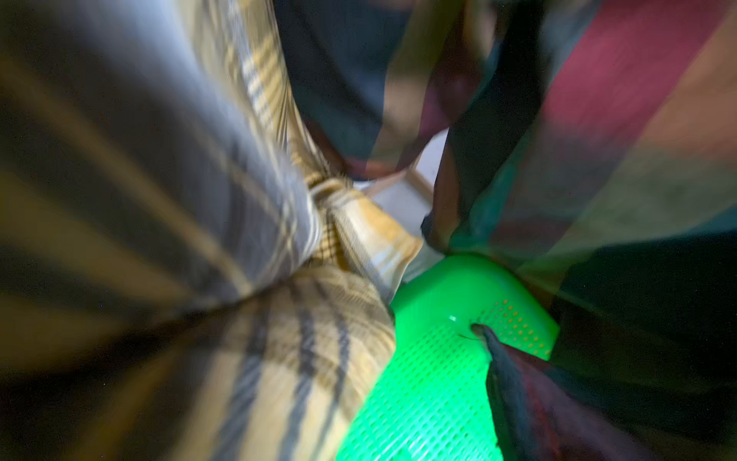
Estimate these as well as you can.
Which direction and how far sideways to align the fingertips with the green basket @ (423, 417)?
right 6.3 centimeters
Along the gripper's axis, how far is the green basket ahead of the jaws?
10.5 centimeters
To point my fingers straight at the green basket, up or down in my image?
down
